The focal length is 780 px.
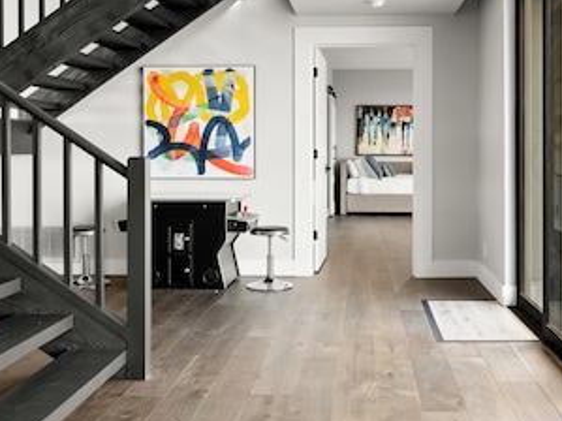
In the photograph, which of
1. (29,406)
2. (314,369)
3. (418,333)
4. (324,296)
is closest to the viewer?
(29,406)

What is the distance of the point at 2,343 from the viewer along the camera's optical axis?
3357 mm

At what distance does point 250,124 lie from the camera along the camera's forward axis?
6884 mm

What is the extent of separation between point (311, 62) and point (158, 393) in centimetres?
391

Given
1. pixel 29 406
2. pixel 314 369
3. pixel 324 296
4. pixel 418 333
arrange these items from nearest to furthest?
pixel 29 406 → pixel 314 369 → pixel 418 333 → pixel 324 296

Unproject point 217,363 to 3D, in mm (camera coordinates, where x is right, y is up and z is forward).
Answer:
(-333, -801, 4236)

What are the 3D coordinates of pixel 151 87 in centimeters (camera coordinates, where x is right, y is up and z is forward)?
(-114, 109, 689)

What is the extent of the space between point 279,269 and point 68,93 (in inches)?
94.2

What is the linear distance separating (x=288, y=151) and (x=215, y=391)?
3457 millimetres

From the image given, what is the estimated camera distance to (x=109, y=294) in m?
6.21

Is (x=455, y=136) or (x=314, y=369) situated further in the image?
(x=455, y=136)

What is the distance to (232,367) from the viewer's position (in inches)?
164

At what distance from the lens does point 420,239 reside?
6.89 meters

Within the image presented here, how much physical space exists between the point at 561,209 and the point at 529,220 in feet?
3.25

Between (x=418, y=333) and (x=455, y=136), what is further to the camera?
(x=455, y=136)

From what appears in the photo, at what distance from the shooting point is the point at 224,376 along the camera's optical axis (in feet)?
13.1

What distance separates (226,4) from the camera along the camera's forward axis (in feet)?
22.3

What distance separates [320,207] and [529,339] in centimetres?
307

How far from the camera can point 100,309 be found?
3.92 metres

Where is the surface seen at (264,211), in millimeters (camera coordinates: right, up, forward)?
(-146, -2, 6969)

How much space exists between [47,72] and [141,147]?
5.02 feet

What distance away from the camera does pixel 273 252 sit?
6.85 meters

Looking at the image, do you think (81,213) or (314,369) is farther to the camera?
(81,213)
